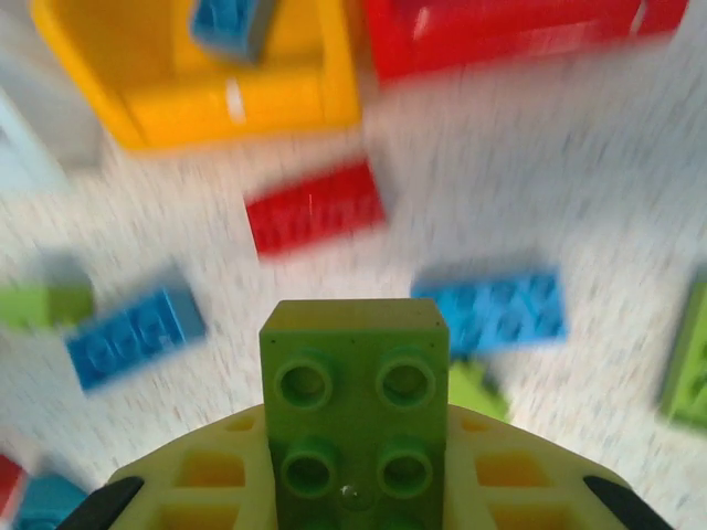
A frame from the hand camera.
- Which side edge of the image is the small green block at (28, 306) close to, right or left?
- Left
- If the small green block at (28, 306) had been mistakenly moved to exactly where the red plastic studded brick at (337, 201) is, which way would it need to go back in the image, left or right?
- Left
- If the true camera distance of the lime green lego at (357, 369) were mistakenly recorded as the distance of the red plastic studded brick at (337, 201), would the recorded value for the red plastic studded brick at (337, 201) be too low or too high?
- Too low
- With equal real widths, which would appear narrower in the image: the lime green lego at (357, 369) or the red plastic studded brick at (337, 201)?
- The red plastic studded brick
